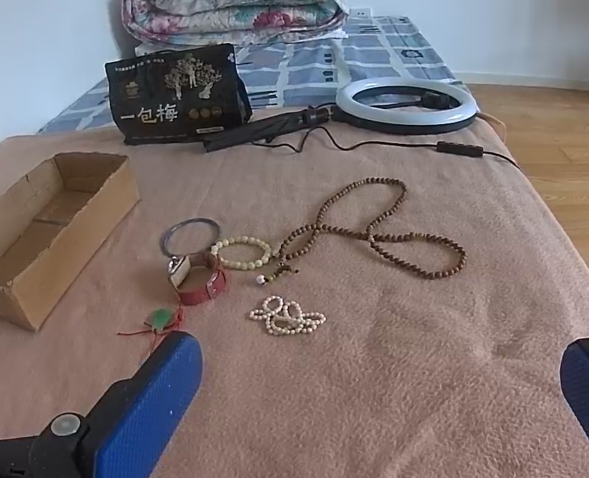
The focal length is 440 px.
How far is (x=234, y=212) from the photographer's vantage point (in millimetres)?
521

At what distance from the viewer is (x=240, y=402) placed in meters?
0.320

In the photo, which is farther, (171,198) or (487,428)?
(171,198)

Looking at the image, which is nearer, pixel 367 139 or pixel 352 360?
pixel 352 360

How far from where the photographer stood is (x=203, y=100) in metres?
0.650

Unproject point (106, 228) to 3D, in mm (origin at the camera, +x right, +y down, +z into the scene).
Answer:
(-233, -9, 501)

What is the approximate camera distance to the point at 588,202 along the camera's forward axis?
973 millimetres

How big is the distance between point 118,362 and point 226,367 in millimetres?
104

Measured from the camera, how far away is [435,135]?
0.638 m

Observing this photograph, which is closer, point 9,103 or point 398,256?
point 398,256

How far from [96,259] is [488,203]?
1.543 feet

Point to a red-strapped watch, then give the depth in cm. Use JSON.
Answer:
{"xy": [199, 280], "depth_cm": 43.2}

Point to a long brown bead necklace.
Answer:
[374, 230]

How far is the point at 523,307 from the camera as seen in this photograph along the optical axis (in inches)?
14.05

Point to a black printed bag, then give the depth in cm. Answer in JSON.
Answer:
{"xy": [177, 103], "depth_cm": 65.8}

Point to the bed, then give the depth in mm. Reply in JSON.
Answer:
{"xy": [410, 424], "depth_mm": 287}

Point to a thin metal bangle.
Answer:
[189,234]

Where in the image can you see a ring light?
(406, 103)

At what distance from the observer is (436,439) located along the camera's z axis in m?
0.275

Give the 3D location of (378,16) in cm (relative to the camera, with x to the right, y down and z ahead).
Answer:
(31.2, -89.7, 156.6)

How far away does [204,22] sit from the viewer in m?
1.200

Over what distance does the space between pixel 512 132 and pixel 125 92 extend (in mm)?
1230

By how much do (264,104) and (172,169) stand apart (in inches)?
11.14
